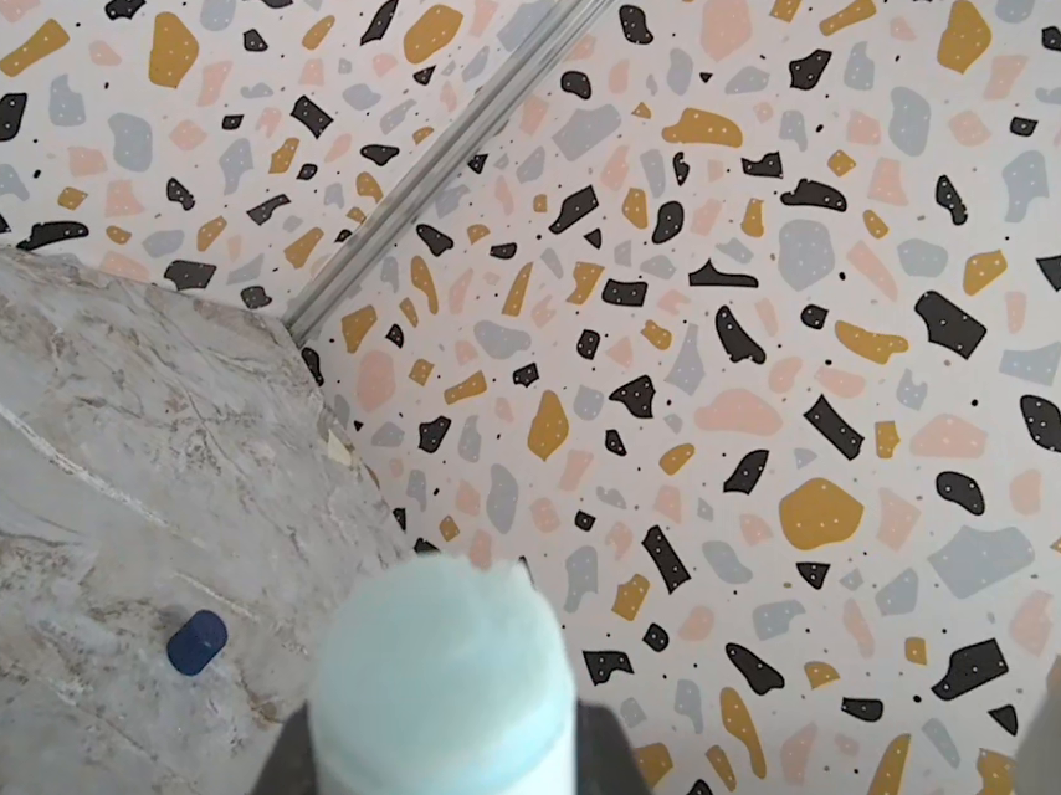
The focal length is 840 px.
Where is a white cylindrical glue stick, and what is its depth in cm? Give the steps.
Position in the image: (444, 677)
Edges: (317, 778), (576, 770)
Size in pixels = sqrt((576 - 317)^2 + (778 - 770)^2) = 259 px
Actual size: about 2.1 cm
Depth = focal length * actual size / size in pixels = 840 * 2.1 / 259 = 6.8 cm
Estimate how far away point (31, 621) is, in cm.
43.3
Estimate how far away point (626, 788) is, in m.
0.078
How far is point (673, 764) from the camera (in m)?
0.722
